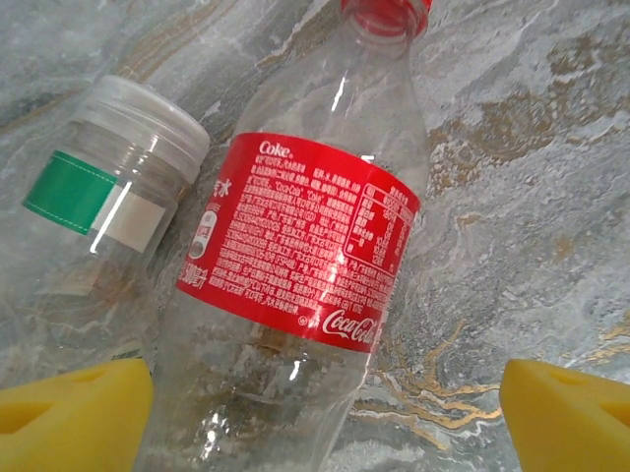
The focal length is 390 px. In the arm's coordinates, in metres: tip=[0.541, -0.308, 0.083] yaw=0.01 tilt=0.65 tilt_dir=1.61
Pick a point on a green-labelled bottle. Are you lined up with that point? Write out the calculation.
Green-labelled bottle: pixel (108, 196)
Where the gripper would land if lowered straight down: (329, 358)
Error right in the picture: about -0.062 m
Error up in the picture: about 0.049 m
Picture right, in the arm's axes = (cos(yaw), sin(yaw)) = (cos(0.01), sin(0.01)) = (1.000, 0.010)
Picture up, in the arm's axes = (-sin(yaw), cos(yaw)) = (-0.010, 1.000)
Move = error right * picture right + error up * picture up = -0.062 * (1.000, 0.010) + 0.049 * (-0.010, 1.000) = (-0.062, 0.048) m
New position = tip + move = (0.541, -0.308) + (-0.062, 0.048) = (0.479, -0.260) m
Distance to move = sqrt((-0.062)^2 + 0.048^2) = 0.078 m
Lined up (within 0.02 m)? 0.078 >= 0.02, so no
